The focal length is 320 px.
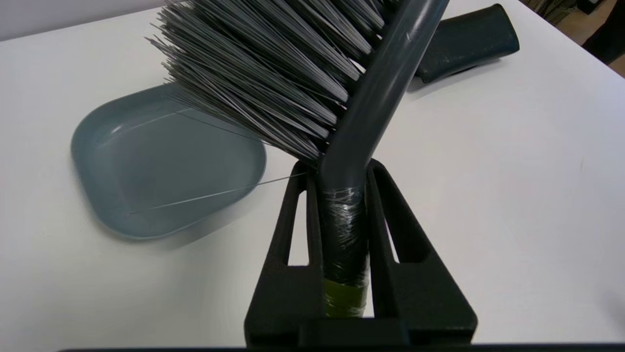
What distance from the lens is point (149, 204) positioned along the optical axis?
9.75 inches

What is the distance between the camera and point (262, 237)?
251mm

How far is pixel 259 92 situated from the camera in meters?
0.11

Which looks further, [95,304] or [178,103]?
[178,103]

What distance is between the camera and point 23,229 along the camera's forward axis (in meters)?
0.23

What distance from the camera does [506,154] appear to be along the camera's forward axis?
326 mm

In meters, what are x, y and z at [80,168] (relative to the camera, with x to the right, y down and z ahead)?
(-0.185, -0.009, 0.243)

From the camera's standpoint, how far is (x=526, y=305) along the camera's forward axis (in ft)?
0.82

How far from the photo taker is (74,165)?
26.0 centimetres

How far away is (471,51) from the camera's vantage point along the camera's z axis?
350mm

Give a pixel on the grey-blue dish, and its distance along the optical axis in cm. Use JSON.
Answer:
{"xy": [146, 161], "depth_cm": 26.5}

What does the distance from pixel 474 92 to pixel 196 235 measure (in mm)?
338

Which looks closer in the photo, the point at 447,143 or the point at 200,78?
the point at 200,78

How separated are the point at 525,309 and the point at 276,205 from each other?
216mm

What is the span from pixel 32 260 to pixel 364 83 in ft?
0.86

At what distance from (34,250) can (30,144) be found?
9.8 cm

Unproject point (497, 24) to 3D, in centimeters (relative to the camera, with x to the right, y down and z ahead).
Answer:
(21.0, -18.1, 36.3)

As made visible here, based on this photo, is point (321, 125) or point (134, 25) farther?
point (134, 25)
